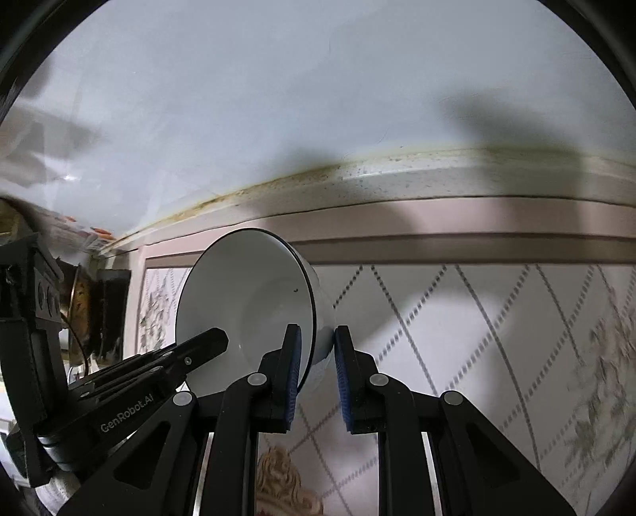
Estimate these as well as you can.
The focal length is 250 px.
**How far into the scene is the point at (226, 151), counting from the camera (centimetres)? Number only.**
16.0

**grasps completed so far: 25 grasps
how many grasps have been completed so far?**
25 grasps have been completed so far.

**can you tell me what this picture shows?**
a black robot gripper holds a white, dark-rimmed dish in front of a pale patterned surface with a pinkish border, with a plain whitish area above it.

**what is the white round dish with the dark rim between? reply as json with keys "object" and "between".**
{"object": "white round dish with a dark rim", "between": "the two gripper jaws"}

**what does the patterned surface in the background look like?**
it's a pale surface with crisscrossing diagonal lines and floral designs.

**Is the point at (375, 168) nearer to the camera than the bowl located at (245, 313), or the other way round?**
point at (375, 168)

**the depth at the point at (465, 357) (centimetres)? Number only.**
13.8

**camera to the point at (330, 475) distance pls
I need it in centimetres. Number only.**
16.0

